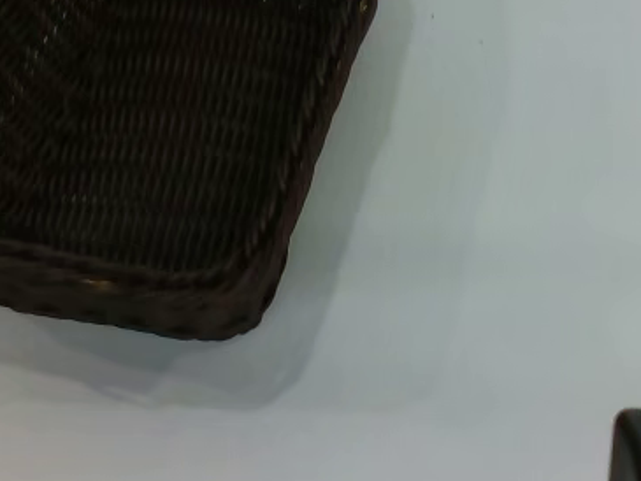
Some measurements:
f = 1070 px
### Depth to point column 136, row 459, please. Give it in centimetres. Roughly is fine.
50

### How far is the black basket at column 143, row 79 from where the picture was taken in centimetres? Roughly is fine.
61

